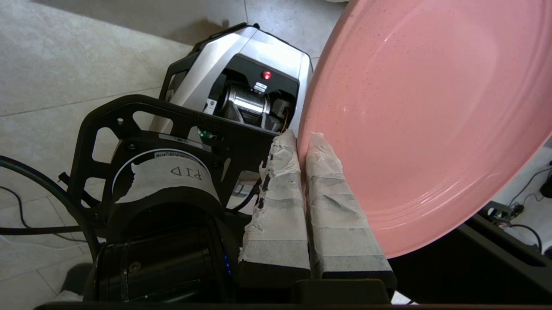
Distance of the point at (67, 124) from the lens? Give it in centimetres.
97.7 centimetres.

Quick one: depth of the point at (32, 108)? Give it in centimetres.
91.9 centimetres.

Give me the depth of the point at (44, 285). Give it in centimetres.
I'd say 126.2 centimetres.

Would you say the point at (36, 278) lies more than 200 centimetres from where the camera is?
No.

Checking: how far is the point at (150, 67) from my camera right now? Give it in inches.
It's roughly 38.2 inches from the lens.

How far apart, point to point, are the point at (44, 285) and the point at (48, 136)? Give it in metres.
My estimate is 0.748 metres.

